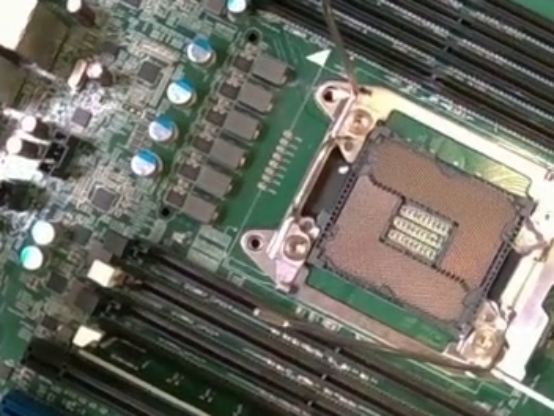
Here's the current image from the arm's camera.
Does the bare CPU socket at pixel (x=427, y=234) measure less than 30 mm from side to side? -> nope
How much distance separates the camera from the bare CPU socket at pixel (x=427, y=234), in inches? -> The estimated depth of the bare CPU socket at pixel (x=427, y=234) from the camera is 8.2 in.
